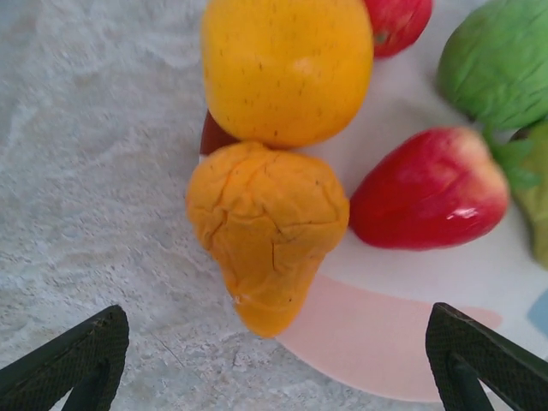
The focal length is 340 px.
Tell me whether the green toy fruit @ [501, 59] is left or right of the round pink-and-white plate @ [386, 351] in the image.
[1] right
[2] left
[1] right
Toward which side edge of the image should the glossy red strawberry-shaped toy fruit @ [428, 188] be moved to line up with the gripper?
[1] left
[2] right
[1] left
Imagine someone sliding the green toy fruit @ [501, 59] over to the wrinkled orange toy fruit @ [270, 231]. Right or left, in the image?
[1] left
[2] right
[1] left
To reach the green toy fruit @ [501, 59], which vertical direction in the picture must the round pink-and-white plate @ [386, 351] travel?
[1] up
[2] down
[1] up
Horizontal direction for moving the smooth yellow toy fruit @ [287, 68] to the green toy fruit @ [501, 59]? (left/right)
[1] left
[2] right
[2] right
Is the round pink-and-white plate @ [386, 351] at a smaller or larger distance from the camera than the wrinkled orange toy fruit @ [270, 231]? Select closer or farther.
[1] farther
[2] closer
[1] farther
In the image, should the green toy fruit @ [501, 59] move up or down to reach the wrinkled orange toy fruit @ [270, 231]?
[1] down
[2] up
[1] down
